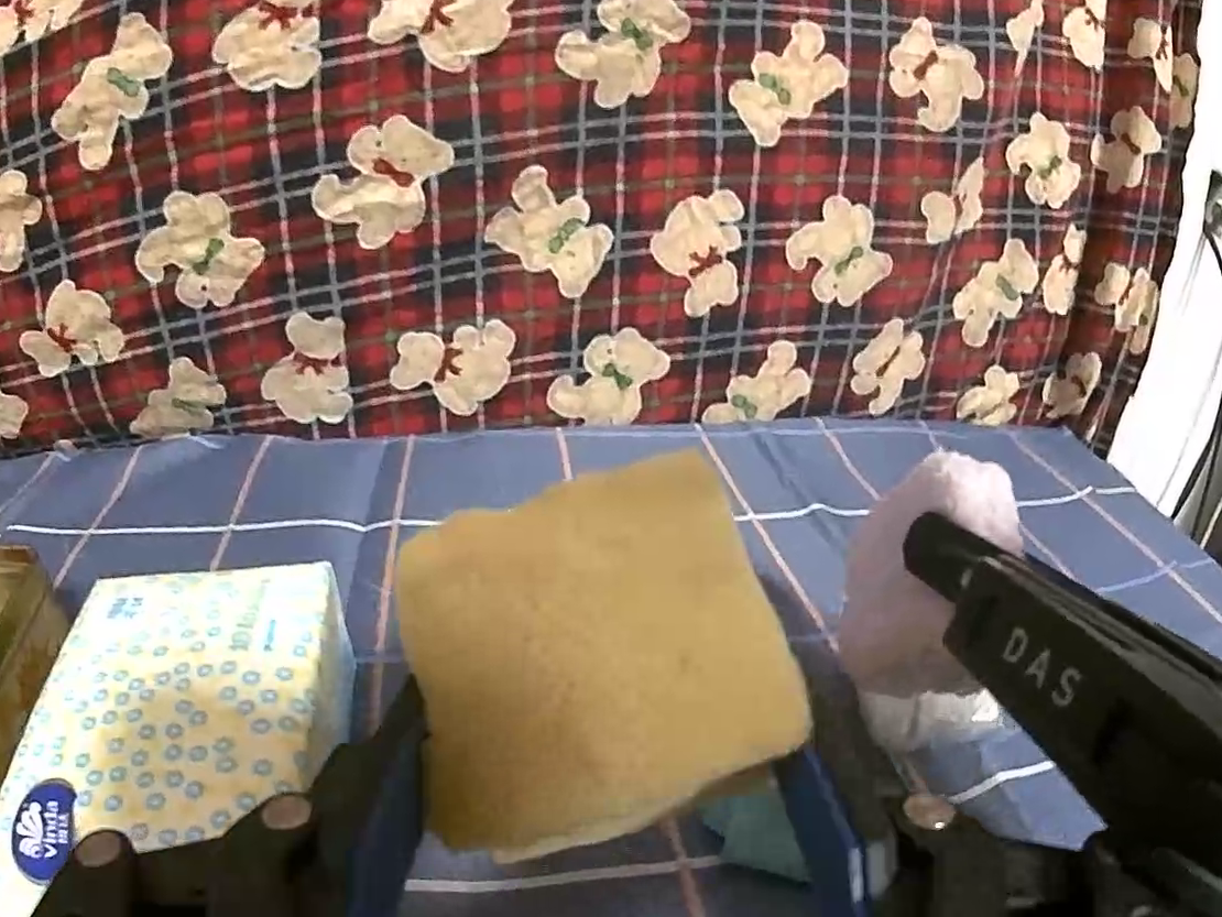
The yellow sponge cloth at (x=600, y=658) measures 5.6 cm across.
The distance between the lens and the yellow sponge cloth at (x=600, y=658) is 9.8 cm.
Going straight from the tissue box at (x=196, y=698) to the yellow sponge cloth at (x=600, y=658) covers 11.5 cm.
